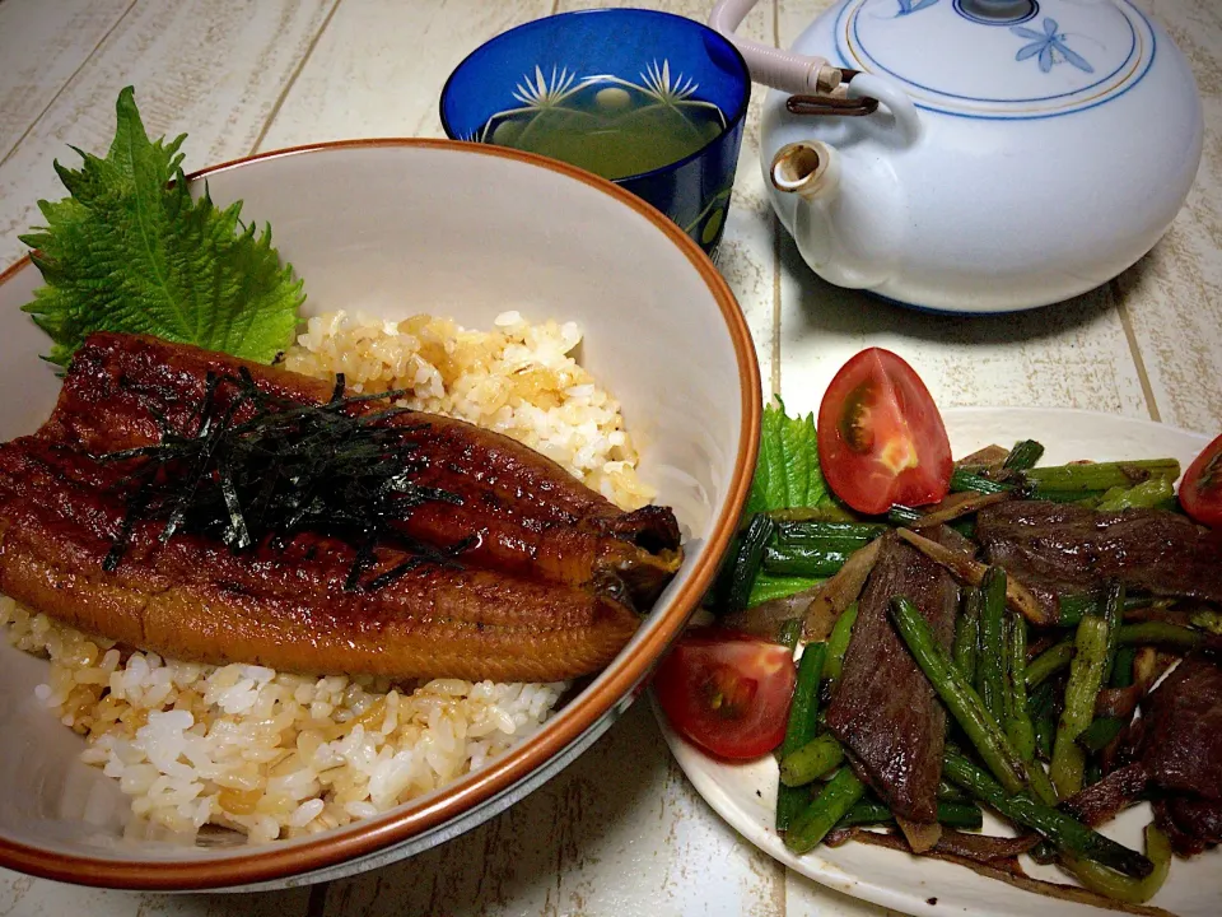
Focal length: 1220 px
what depth is the charred beef piece at (896, 685) at
Use millimeters. No need to be exact. Use a full sentence.
In camera coordinates, the charred beef piece at (896, 685) has a depth of 280 millimetres.
Guess how far the grilled eel fillet at (451, 456) is from the lens. Use millimeters. No need to be exact. Use a full sentence.
The distance between the camera and the grilled eel fillet at (451, 456) comes out to 271 millimetres.
How far away from the viewer does the blue glass cup sit? Use millimeters. No need to be exact. Use a full sentence.
The scene depth at the blue glass cup is 389 millimetres.
how far between the charred beef piece at (896, 685) and the grilled eel fillet at (451, 456)
Use millimeters. No need to be exact. Use a full sentence.
In the real scene, the charred beef piece at (896, 685) and the grilled eel fillet at (451, 456) are separated by 114 millimetres, point to point.
How far does the camera sit from the green stem vegetable at (1046, 820)? Use millimeters. No need to be exact. Use a full sentence.
From the viewpoint of this photo, the green stem vegetable at (1046, 820) is 260 millimetres away.
Distance of point (754, 759) from the lens? Use millimeters. No need to be exact. Use a full sentence.
From the viewpoint of this photo, point (754, 759) is 283 millimetres away.
